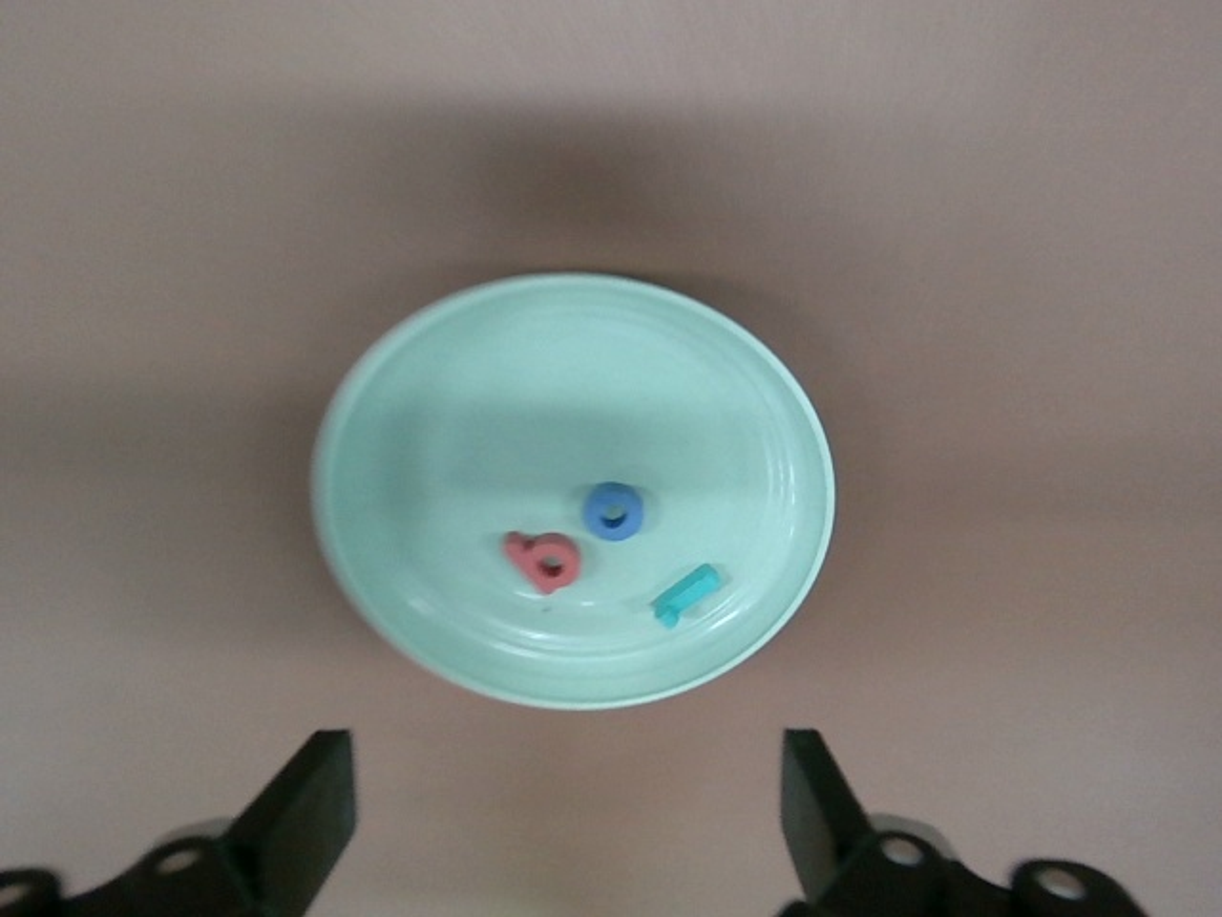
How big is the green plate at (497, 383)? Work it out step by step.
Physical span ~ 19.7 cm
Edges: (314, 492), (835, 492)
Apparent span = 835 - 314 = 521 px
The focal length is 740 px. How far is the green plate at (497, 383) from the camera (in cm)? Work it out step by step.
Distance from the camera = focal length * physical span / apparent span = 740 * 19.7 / 521 = 28.0 cm
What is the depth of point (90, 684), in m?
0.361
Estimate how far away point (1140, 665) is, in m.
0.362
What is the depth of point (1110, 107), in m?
0.241
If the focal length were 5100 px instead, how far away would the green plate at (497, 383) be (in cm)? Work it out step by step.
Distance from the camera = focal length * physical span / apparent span = 5100 * 19.7 / 521 = 192.8 cm
